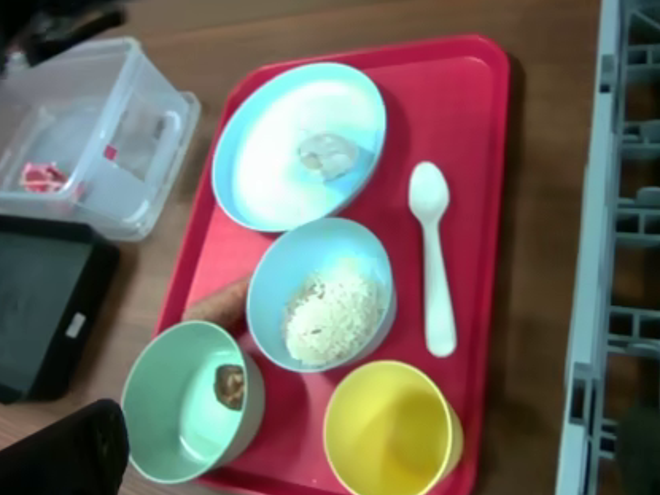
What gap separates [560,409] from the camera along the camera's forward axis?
327mm

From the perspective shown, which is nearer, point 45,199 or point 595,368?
point 595,368

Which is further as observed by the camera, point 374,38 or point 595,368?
point 374,38

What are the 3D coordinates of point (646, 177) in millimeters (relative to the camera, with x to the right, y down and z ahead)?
(227, -50, 350)

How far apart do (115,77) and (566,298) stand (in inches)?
21.01

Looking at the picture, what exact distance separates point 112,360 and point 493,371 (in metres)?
0.36

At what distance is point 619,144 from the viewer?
328mm

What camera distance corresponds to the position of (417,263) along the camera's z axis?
1.346 feet

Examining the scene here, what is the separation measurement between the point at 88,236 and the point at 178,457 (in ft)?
0.89

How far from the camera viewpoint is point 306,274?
43.2 cm

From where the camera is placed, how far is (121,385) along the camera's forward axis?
50.1cm

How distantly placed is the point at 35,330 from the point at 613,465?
564mm

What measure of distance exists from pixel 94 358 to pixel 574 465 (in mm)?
455

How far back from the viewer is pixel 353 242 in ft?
1.33

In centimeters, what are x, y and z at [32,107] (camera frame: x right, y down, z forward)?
(-40.3, -19.1, 72.9)

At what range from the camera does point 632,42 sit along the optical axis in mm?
387

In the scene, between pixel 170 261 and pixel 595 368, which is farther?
pixel 170 261

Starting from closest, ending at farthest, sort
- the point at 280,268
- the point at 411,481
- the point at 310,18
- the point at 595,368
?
the point at 595,368 → the point at 411,481 → the point at 280,268 → the point at 310,18

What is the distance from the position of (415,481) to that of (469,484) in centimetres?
3.7

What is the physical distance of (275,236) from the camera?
484 mm

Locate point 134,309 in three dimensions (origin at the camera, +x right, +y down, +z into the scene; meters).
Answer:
(-0.193, 0.061, 0.531)

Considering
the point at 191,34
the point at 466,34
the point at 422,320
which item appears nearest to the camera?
the point at 422,320

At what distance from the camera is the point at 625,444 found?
89mm
